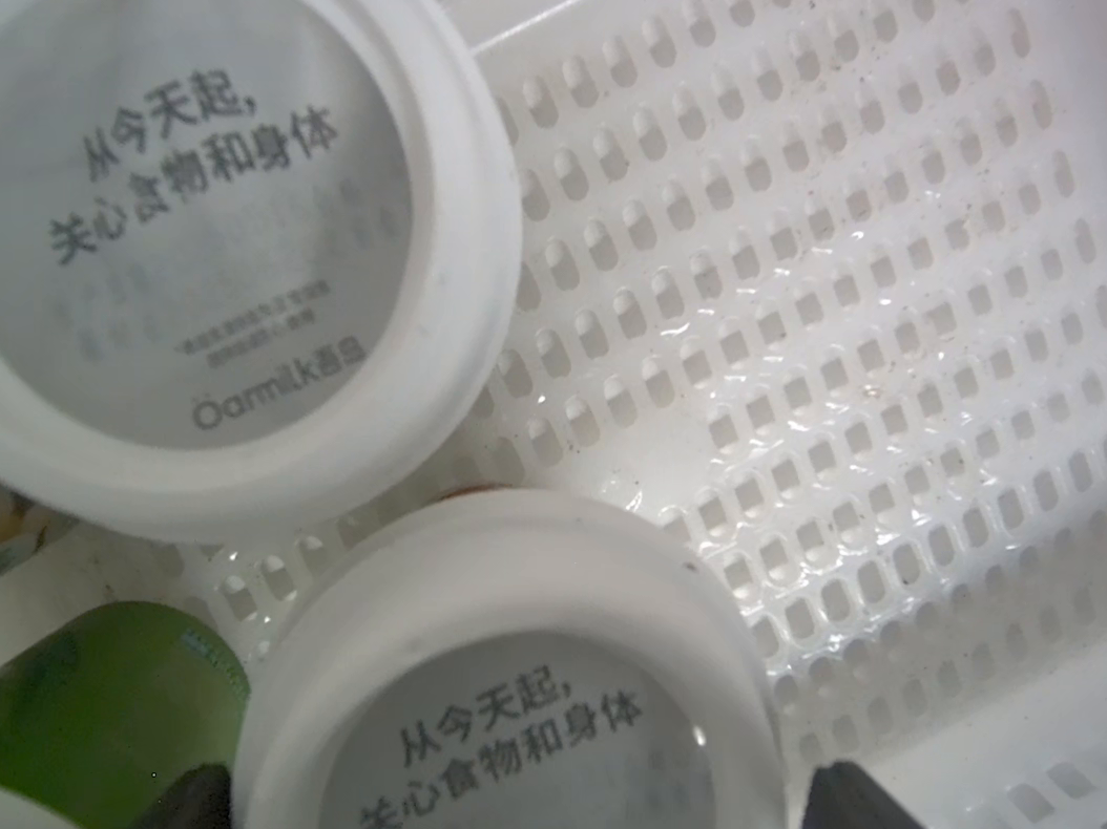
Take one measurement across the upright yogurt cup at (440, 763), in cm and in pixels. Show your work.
Real size ≈ 6.7 cm
Edge pixels: (236, 763), (784, 763)
Apparent size = 784 - 236 = 548 px
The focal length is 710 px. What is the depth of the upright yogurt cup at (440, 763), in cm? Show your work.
Depth = focal length · real size / apparent size = 710 · 6.7 / 548 = 8.7 cm
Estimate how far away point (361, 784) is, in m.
0.083
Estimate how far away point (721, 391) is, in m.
0.164
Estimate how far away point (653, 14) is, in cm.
14.9
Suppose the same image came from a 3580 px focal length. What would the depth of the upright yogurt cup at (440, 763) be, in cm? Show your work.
Depth = focal length · real size / apparent size = 3580 · 6.7 / 548 = 43.8 cm
